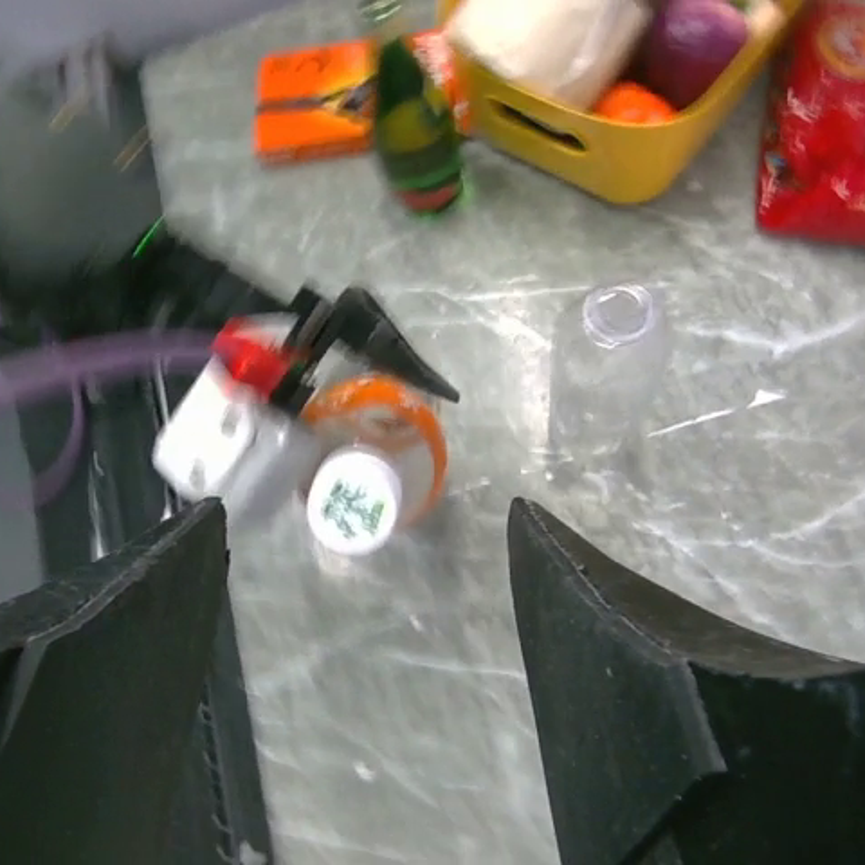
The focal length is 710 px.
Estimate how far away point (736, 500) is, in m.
0.486
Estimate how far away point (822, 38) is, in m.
0.518
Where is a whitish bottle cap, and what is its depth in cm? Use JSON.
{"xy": [354, 494], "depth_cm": 23.0}
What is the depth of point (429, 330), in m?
0.564
